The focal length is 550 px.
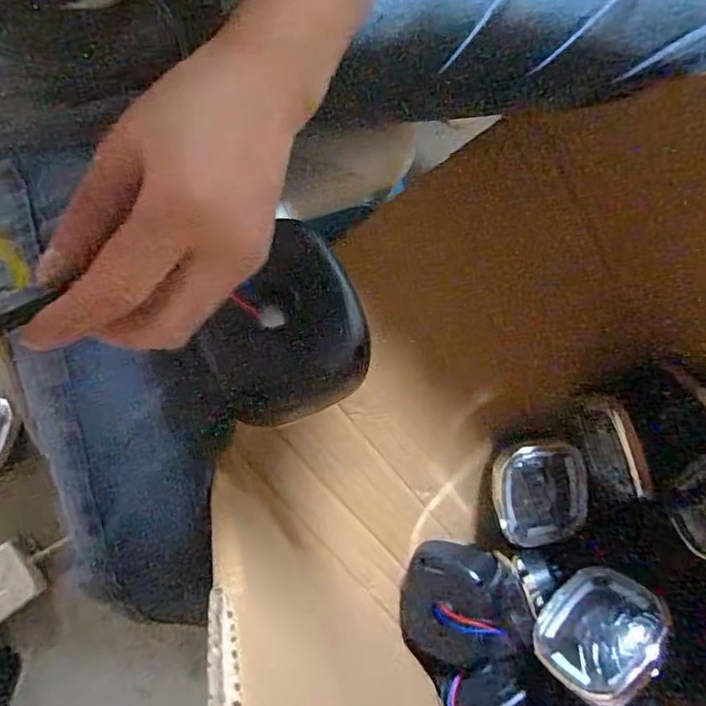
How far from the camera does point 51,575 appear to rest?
68.4 cm

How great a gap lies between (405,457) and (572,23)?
419 mm

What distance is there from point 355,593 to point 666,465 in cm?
34.7

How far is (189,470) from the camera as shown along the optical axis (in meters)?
0.312

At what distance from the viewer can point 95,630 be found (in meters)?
0.677

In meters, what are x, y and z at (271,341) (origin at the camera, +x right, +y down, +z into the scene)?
(-0.047, -0.007, 0.315)

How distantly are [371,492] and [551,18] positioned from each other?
0.456 metres

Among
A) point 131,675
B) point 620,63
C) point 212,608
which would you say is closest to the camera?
point 212,608

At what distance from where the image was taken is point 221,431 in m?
0.318

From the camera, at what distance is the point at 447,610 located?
598 mm

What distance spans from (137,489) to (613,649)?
430 millimetres

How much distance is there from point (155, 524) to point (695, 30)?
430mm

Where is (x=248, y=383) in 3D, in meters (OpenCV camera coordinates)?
(-0.060, 0.017, 0.317)

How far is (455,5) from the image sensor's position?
0.353 meters

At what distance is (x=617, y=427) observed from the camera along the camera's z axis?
550 millimetres

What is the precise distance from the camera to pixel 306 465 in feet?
1.863

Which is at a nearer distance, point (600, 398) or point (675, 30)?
point (675, 30)

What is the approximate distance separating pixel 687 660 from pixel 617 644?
9.7cm

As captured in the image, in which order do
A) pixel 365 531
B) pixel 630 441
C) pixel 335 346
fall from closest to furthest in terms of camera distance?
pixel 335 346 < pixel 630 441 < pixel 365 531

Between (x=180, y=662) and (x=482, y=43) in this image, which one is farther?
(x=180, y=662)

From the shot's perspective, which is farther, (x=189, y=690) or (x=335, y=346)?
(x=189, y=690)

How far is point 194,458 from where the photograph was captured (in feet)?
1.029

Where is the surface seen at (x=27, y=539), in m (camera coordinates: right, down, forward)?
(-0.399, 0.227, 0.675)
